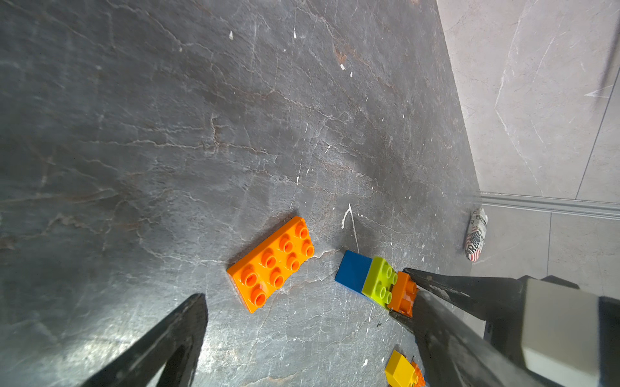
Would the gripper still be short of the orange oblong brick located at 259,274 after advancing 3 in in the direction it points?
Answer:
no
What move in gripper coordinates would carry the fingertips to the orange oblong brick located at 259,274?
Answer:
left 1.3 in; down 1.1 in; forward 1.6 in
